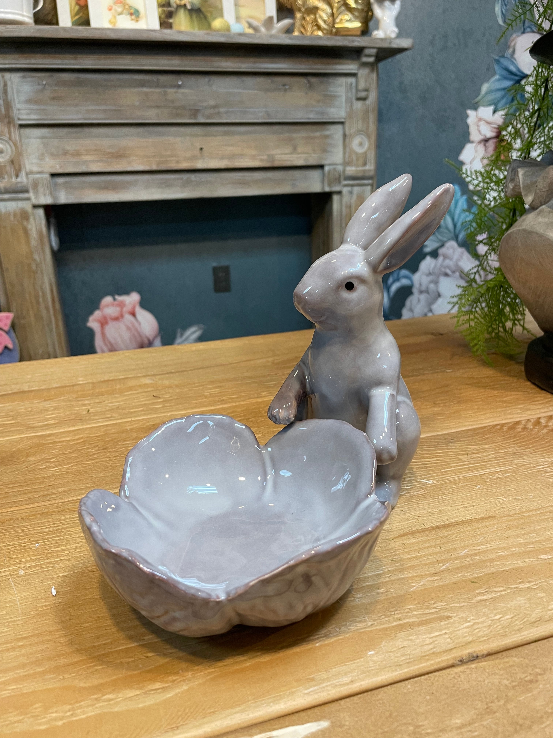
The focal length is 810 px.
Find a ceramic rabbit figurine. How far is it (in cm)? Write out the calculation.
Location: (362, 331)
Endpoints: (380, 189), (380, 499)
Apparent size = 499 - 189 = 310 px
Physical size ≈ 18.6 cm
Depth = focal length · physical size / apparent size = 810 · 18.6 / 310 = 48.6 cm
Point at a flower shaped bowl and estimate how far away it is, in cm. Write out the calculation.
Location: (236, 523)
Endpoints: (90, 547), (382, 503)
Apparent size = √((382 - 90)² + (547 - 503)²) = 295 px
Physical size ≈ 16.3 cm
Depth = focal length · physical size / apparent size = 810 · 16.3 / 295 = 44.8 cm
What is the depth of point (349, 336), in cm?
49.1
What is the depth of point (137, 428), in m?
0.660
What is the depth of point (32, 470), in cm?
59.6
